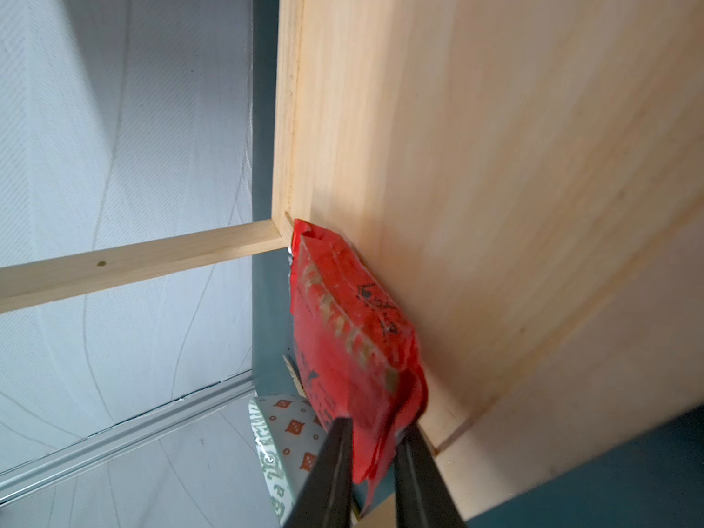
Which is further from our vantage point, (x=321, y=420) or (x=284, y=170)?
(x=284, y=170)

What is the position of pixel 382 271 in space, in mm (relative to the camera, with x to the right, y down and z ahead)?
(13, 3, 127)

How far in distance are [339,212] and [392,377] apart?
0.08 metres

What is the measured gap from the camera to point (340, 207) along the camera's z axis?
14.4cm

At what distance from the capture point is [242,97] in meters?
0.29

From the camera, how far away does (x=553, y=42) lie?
6.1cm

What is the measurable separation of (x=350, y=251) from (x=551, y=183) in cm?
8.0

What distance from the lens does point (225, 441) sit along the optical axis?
54.4 cm

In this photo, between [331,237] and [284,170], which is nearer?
[331,237]

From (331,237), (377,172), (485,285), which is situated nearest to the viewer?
(485,285)

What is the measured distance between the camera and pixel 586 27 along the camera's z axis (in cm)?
5.6

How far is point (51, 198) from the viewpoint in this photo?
270 mm

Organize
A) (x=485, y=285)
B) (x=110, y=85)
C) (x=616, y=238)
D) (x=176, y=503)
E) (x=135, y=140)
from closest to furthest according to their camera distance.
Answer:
(x=616, y=238) < (x=485, y=285) < (x=110, y=85) < (x=135, y=140) < (x=176, y=503)

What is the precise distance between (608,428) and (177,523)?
0.60 m

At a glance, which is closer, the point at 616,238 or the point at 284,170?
the point at 616,238

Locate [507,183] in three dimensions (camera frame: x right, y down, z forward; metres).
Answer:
(0.038, -0.018, 0.075)

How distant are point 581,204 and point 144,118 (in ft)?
1.03

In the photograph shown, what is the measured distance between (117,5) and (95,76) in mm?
49

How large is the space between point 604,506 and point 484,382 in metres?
0.05

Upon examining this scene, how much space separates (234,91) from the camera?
28.1 centimetres

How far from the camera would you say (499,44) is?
2.77 inches

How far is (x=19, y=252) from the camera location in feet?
0.94

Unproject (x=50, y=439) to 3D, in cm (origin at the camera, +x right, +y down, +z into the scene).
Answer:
(-42.2, 23.0, 46.0)
